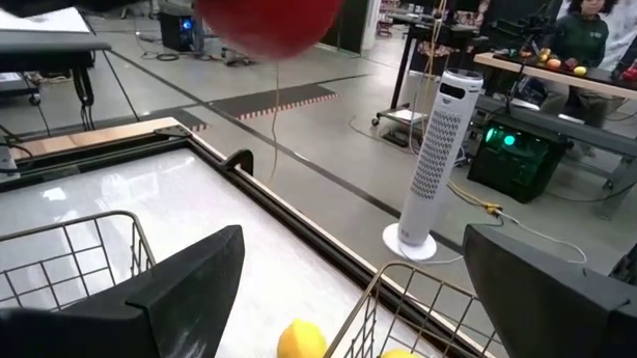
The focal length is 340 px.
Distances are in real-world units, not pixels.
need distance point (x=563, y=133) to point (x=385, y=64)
3.6 m
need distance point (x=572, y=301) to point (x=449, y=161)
1.6 m
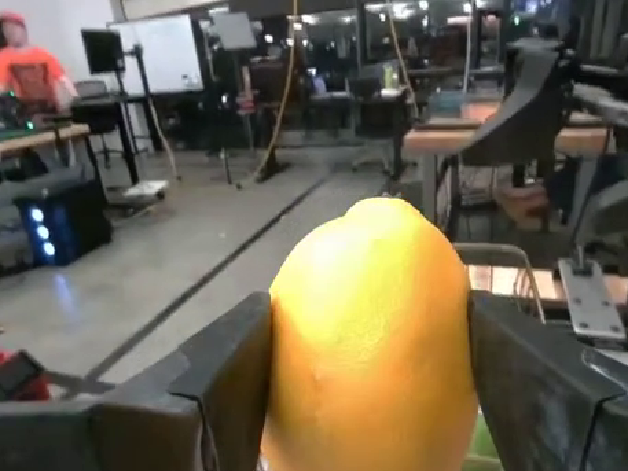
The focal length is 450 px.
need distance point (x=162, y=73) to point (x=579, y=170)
4.2 m
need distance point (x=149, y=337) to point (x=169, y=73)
3.4 m
